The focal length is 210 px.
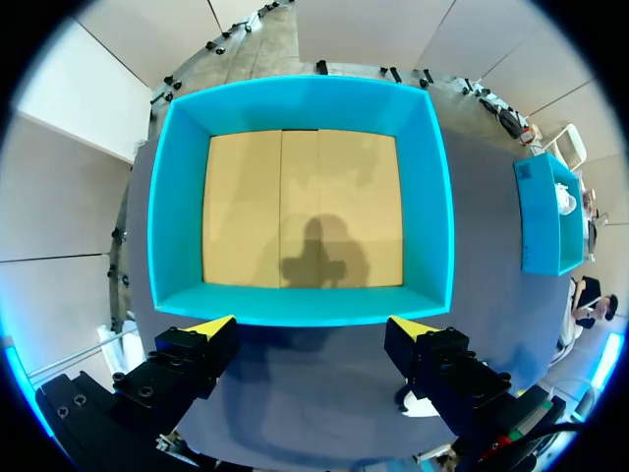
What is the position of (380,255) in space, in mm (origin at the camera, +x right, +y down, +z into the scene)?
(116, 24, 341)

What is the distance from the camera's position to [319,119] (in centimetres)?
30.5

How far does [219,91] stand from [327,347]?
45.0cm

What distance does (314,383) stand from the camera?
344mm

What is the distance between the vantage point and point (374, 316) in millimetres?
206

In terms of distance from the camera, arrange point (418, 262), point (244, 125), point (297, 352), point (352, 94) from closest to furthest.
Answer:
point (352, 94)
point (418, 262)
point (244, 125)
point (297, 352)

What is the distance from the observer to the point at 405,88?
20.4 cm

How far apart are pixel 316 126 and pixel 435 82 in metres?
1.727

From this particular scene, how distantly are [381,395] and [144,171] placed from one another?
729mm

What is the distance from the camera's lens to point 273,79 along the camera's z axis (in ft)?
0.675

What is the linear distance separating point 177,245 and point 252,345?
223 millimetres

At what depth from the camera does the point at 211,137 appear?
1.098 ft

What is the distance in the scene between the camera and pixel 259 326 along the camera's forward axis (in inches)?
13.49

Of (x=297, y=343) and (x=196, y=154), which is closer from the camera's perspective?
(x=196, y=154)

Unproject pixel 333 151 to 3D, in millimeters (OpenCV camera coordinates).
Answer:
(36, -155, 339)

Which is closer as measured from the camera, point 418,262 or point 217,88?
point 217,88

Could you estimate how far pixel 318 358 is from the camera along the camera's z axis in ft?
1.129

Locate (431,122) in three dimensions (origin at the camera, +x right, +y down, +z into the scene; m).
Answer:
(0.156, -0.155, 0.207)

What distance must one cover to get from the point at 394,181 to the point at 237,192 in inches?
10.92

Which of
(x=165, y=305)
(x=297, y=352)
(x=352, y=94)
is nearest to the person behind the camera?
(x=165, y=305)

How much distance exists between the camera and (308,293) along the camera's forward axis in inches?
12.13

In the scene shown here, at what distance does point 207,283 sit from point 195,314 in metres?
0.139

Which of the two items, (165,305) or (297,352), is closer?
(165,305)
